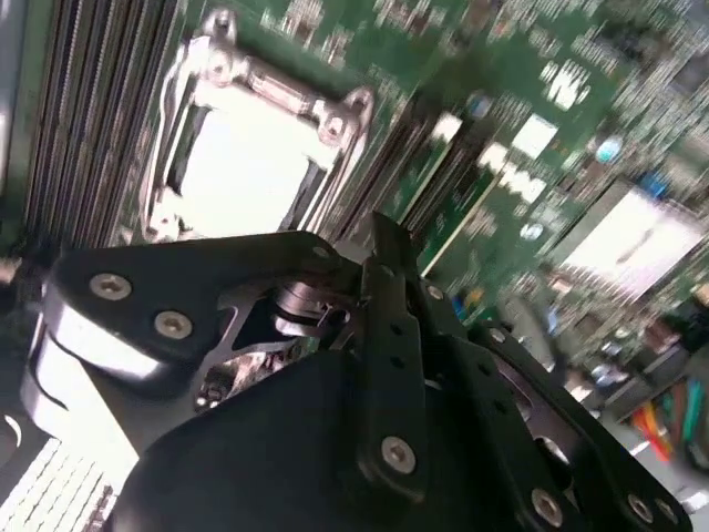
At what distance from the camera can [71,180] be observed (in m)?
0.186

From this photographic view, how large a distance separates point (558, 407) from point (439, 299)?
4.2 cm

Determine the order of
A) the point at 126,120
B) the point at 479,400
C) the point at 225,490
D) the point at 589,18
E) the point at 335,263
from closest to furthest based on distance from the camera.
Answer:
the point at 225,490, the point at 479,400, the point at 335,263, the point at 589,18, the point at 126,120

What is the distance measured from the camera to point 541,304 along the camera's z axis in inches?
8.49

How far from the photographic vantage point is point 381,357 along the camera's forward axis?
3.29 inches

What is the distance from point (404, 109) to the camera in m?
0.168

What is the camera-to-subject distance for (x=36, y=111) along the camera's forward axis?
17.0cm

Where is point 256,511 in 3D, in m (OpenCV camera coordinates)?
(-0.012, 0.032, 0.055)

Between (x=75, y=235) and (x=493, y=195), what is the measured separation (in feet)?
0.618

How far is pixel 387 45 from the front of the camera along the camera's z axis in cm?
15.7

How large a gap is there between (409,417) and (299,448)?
1.8cm

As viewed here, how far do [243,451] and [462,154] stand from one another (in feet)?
0.466

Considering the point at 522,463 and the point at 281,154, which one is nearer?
the point at 522,463

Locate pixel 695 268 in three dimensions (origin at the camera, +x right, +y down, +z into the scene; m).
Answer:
(0.161, 0.003, 0.203)

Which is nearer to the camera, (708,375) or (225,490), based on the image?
(225,490)

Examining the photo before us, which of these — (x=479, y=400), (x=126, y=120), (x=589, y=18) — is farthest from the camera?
(x=126, y=120)

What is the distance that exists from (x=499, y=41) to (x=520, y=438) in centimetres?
13.7

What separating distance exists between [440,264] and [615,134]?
0.289 feet

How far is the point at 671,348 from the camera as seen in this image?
21.5 cm

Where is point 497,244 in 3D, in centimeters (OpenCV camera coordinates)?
(6.6, -0.8, 19.9)

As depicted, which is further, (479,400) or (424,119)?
(424,119)

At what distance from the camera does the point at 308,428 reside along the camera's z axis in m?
0.070

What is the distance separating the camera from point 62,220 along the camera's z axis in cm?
19.5
